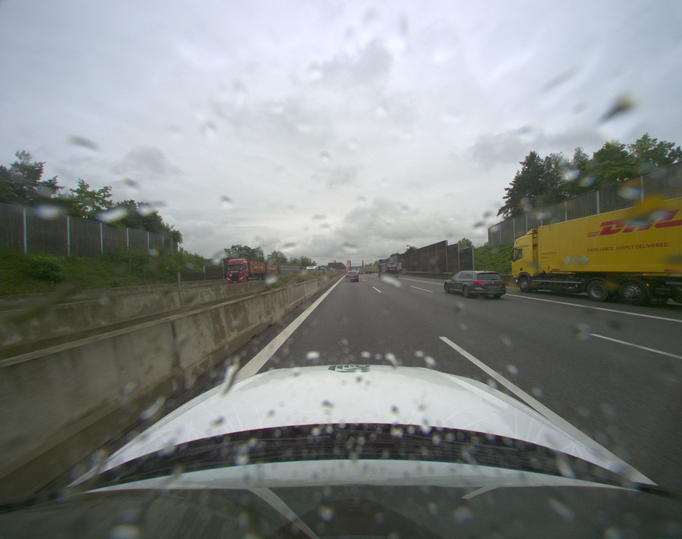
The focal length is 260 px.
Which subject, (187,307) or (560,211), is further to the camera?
(560,211)

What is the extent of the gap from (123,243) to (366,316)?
45260 mm

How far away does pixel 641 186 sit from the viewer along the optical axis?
22522 mm

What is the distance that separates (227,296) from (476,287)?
41.3 feet

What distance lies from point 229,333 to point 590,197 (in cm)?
3742

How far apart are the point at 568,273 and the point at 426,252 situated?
4073cm

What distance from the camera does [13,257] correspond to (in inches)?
951

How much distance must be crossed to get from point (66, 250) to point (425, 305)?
137 feet

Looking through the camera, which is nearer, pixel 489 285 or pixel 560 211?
pixel 489 285

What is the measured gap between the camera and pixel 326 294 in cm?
1614

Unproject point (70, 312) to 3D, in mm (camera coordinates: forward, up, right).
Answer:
(5862, -1016, -6313)

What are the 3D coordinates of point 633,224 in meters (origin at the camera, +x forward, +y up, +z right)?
(10.21, 1.73, 11.53)

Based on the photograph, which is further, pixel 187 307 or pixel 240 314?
pixel 187 307

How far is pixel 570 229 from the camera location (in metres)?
13.0

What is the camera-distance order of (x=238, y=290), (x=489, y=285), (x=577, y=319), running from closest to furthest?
(x=577, y=319)
(x=489, y=285)
(x=238, y=290)

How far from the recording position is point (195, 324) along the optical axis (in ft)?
12.5

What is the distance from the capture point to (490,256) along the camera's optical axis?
128 ft

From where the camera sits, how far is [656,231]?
9.47 meters

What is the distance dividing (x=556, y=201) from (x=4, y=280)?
2280 inches

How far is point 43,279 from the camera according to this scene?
2378 centimetres

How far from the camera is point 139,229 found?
43.0 metres

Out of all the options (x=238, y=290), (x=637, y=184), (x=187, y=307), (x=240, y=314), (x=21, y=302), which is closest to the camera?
(x=240, y=314)

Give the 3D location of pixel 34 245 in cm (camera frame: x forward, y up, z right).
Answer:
(2726, 238, -3330)
